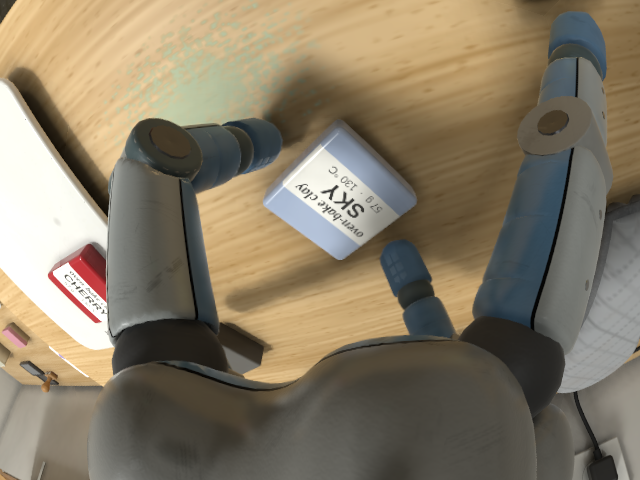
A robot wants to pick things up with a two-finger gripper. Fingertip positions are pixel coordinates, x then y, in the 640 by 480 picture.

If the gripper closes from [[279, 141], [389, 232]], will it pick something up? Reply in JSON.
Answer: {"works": true}

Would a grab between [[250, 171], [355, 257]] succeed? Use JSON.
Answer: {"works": true}

